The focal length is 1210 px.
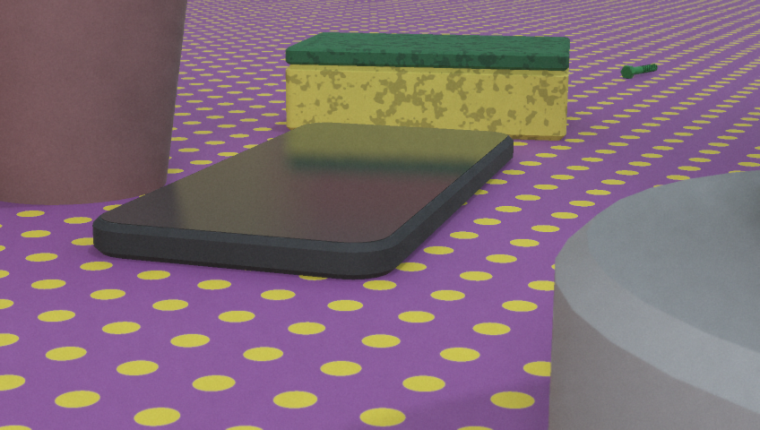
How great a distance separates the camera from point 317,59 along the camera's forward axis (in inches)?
17.00

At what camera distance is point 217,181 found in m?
0.319

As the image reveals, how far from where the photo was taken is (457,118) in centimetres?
42.9

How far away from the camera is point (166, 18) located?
12.92 inches

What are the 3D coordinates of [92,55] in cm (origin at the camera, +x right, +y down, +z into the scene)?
(-7.5, -4.1, 31.5)

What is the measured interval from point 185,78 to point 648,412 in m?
0.489

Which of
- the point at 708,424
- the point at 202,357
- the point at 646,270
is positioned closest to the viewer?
the point at 708,424

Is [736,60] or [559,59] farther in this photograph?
[736,60]

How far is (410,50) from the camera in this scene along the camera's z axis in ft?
1.400

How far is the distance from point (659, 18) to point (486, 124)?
0.593 m

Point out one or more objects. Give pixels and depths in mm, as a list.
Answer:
- phone (310, 202): 296 mm
- sponge (431, 81): 427 mm

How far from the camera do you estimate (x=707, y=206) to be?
17.6 centimetres

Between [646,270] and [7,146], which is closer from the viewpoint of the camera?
[646,270]

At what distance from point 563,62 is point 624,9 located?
0.686 meters

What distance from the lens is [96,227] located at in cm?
27.7

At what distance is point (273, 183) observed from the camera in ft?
1.039

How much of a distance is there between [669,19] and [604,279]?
86.7cm

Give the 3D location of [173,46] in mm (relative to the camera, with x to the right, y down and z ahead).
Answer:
(-57, -47, 336)
